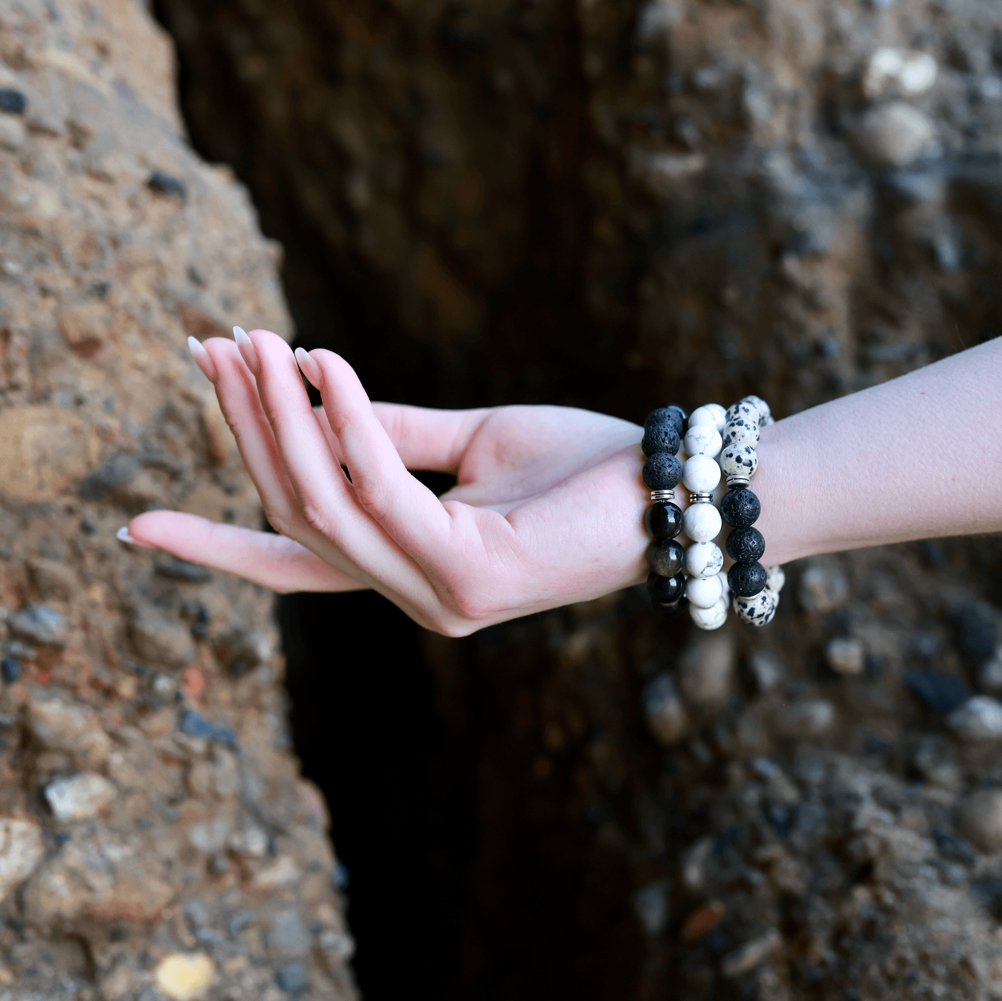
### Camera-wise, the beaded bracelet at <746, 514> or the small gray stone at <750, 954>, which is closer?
beaded bracelet

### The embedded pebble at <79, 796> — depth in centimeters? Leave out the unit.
40.9

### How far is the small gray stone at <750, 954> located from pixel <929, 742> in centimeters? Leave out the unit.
10.7

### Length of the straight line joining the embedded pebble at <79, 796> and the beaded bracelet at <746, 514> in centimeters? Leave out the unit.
23.4

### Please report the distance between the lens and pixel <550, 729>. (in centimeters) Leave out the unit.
62.1

